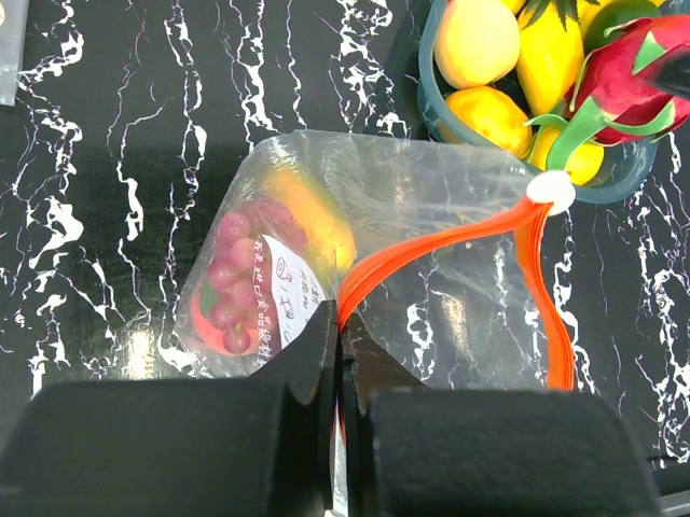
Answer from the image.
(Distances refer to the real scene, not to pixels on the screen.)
distance from point <598, 39> to point <215, 73> is roughly 367 millimetres
Looking at point <598, 39> and point <5, 368>, the camera sits closer to point <5, 368>.
As the crow flies, point <5, 368> to point <591, 331> is 538 millimetres.
